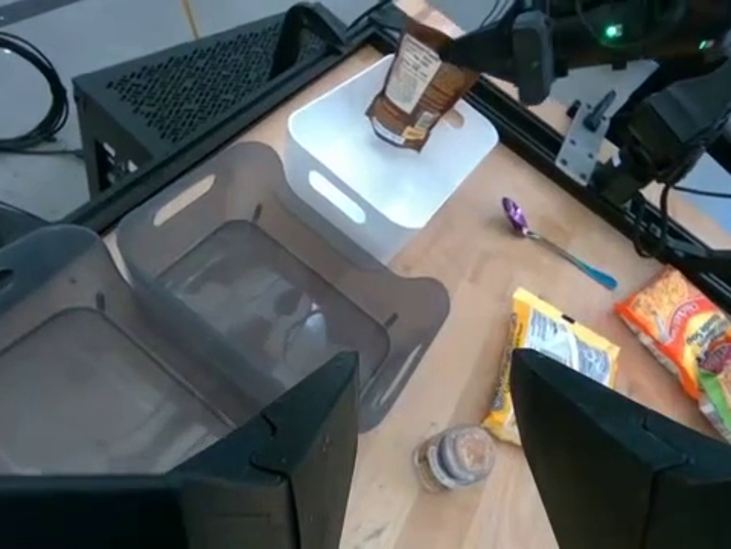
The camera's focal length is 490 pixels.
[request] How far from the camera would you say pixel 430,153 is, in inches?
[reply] 21 inches
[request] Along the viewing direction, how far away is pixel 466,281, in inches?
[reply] 19 inches
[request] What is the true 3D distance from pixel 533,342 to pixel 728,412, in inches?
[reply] 9 inches
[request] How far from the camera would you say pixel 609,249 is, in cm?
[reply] 60 centimetres
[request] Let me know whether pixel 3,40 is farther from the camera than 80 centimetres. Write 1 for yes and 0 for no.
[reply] 1
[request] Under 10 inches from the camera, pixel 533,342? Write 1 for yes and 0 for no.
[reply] 0
